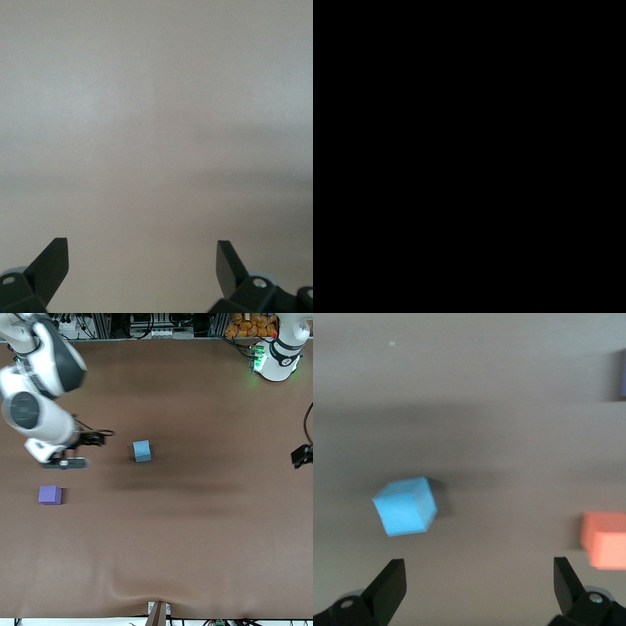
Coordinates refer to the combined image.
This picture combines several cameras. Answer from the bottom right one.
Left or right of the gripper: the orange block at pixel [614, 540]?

Right.

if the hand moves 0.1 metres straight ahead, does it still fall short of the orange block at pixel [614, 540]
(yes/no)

Yes.

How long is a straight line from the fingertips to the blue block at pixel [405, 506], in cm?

Roughly 21.3 centimetres.

